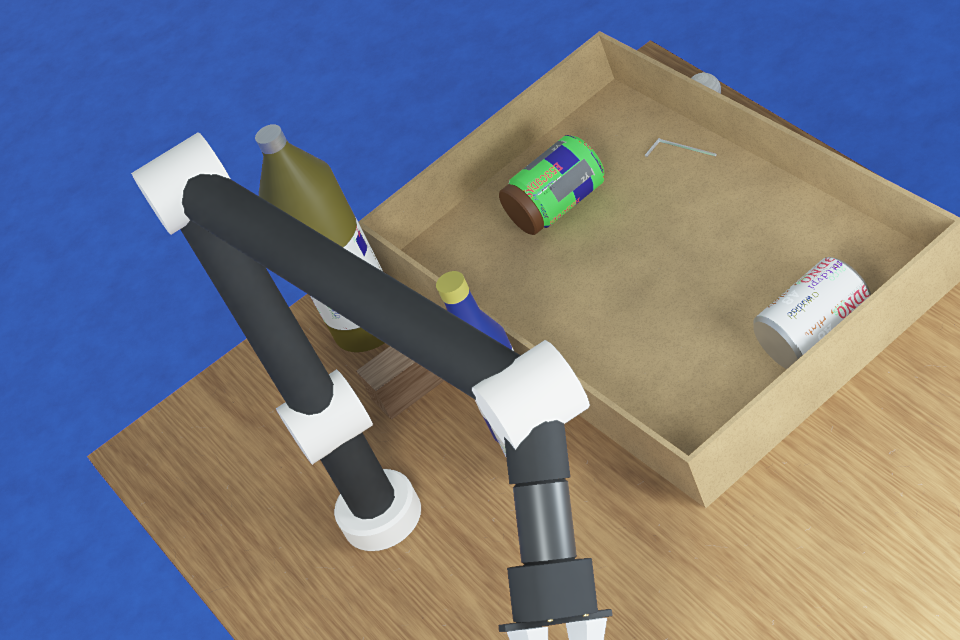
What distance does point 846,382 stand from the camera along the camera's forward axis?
2.061 metres

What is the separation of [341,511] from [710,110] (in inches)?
26.14

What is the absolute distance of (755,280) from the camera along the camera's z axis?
7.211ft

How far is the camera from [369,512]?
82.14 inches

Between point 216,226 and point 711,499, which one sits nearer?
point 216,226

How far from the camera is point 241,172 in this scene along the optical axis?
416.5 centimetres

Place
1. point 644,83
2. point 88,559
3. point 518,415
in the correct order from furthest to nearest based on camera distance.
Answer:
point 88,559 → point 644,83 → point 518,415

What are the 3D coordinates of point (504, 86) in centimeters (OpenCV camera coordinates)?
(5.0, -48.1, 408.1)

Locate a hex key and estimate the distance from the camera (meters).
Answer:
(678, 145), 2.386 meters

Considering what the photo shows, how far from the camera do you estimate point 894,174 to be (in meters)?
3.552

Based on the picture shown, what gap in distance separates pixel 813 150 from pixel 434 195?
476 mm

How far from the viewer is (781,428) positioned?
2027mm

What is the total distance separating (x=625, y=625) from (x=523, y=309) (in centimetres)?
47.1

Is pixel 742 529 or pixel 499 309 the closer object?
pixel 742 529

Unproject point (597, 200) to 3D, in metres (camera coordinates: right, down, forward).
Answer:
(0.141, -0.143, 2.369)

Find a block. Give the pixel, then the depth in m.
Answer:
[396,381], 2.209 m

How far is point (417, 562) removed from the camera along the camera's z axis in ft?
6.824

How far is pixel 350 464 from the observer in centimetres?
203.4

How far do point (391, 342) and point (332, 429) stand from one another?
0.979 ft
